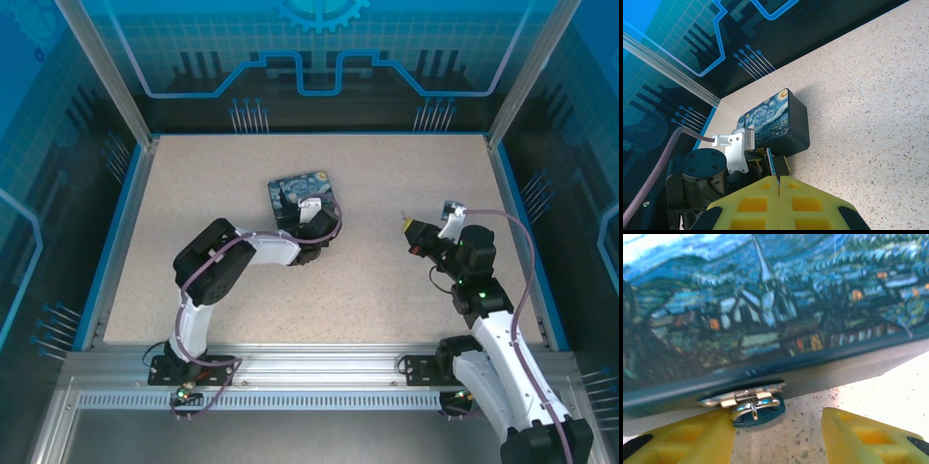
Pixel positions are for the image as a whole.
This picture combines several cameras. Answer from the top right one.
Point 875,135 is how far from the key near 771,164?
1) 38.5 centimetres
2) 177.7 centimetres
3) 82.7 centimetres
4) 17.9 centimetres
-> 4)
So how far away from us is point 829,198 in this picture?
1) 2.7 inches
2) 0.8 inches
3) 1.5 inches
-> 1)
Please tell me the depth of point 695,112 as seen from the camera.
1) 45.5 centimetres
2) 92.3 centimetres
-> 2)
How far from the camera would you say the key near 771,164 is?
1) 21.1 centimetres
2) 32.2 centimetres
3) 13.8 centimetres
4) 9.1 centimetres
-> 2)
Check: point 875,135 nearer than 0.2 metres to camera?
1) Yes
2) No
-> 2)
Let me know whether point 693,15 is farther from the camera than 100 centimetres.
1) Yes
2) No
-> 2)
